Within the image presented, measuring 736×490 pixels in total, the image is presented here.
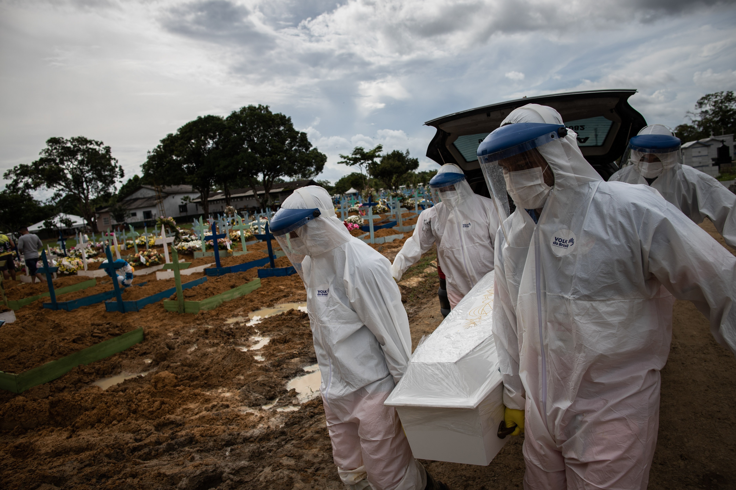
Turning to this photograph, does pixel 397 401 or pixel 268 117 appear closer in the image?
pixel 397 401

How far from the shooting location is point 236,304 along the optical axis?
23.6ft

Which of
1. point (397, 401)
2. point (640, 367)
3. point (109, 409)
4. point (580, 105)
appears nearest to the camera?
point (640, 367)

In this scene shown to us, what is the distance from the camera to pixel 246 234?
1536 centimetres

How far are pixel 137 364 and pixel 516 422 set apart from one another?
16.2 ft

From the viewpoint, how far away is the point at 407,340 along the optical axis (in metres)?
2.21

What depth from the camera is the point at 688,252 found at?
1.23 meters

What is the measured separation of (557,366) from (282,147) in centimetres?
3580

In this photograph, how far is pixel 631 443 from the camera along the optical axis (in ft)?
4.45

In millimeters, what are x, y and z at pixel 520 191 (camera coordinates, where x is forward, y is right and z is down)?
(1527, 576, -201)

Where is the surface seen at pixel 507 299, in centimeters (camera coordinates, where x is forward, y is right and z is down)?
(174, 60, 23)

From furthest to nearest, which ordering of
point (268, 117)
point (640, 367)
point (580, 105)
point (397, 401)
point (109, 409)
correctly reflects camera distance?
point (268, 117)
point (109, 409)
point (580, 105)
point (397, 401)
point (640, 367)

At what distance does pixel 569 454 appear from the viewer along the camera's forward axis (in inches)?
58.0

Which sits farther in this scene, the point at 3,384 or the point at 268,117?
the point at 268,117

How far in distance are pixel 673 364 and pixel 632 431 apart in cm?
289

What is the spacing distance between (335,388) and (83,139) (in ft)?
153

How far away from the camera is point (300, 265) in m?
2.45

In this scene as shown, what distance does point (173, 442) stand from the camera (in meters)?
3.14

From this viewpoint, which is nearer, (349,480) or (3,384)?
(349,480)

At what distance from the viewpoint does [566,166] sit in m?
1.42

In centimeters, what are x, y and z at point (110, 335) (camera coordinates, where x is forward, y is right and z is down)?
(557, -355, 124)

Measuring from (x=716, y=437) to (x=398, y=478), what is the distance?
6.83 ft

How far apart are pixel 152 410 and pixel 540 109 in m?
3.99
